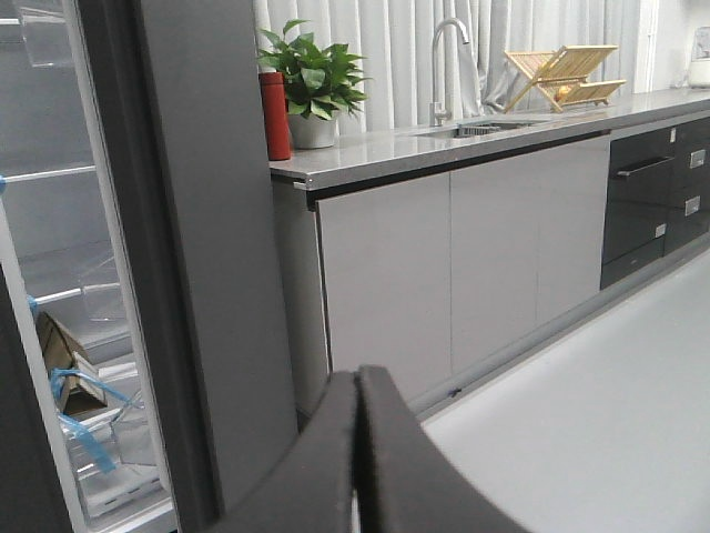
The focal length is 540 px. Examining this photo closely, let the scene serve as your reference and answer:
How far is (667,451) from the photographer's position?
4.938 feet

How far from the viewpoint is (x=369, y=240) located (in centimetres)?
131.7

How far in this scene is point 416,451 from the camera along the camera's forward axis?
8.0 centimetres

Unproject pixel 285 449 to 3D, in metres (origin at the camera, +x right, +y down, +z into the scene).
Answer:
(-0.130, 0.387, 1.088)

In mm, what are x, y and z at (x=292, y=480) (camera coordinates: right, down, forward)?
(-8, 30, 73)

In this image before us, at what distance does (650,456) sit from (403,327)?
30.40 inches

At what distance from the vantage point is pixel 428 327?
1.464 metres

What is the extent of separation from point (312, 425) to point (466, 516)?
0.101 feet

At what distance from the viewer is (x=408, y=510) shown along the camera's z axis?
66 millimetres

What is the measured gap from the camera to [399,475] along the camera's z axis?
0.074 m

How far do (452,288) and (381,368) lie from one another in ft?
4.735

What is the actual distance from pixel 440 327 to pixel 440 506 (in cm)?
146.0

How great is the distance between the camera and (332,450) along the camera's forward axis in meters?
0.080

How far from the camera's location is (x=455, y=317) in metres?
1.543

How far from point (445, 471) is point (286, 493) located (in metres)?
0.022

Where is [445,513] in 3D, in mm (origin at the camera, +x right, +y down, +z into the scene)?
(11, 31, 65)

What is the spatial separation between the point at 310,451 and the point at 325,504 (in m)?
0.014

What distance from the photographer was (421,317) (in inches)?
56.65
